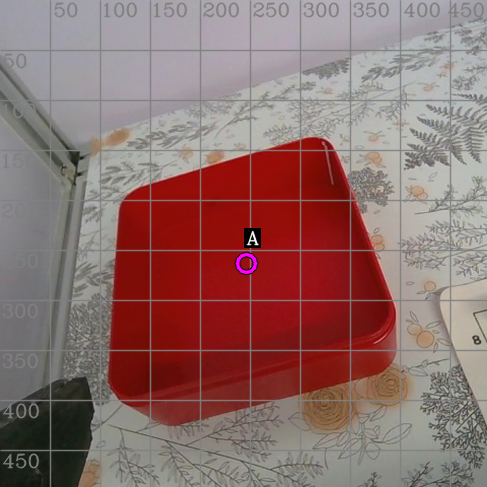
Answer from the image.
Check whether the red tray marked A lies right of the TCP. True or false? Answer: False.
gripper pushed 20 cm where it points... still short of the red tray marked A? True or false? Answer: True.
